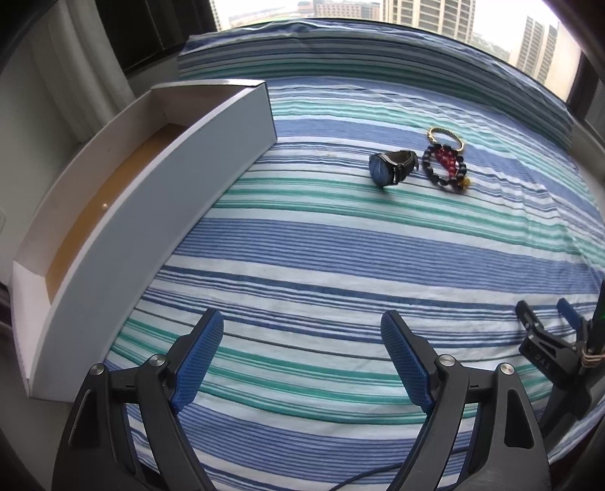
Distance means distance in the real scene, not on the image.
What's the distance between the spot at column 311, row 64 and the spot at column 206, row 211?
17.2 inches
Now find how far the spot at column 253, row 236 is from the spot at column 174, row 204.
3.7 inches
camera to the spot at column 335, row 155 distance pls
11.4 inches
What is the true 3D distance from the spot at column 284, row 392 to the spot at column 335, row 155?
11.1 inches
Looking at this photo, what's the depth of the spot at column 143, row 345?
7.8 inches
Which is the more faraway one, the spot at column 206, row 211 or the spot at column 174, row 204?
The spot at column 206, row 211
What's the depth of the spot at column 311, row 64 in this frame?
16.4 inches
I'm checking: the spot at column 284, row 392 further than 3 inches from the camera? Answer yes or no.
Yes
